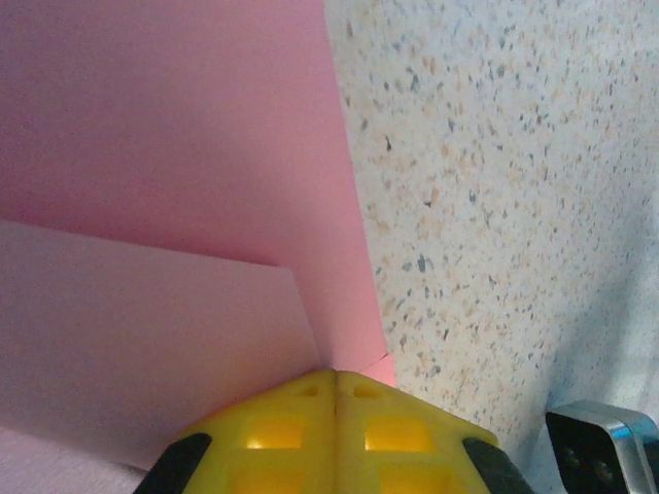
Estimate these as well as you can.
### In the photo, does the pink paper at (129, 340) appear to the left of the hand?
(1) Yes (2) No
1

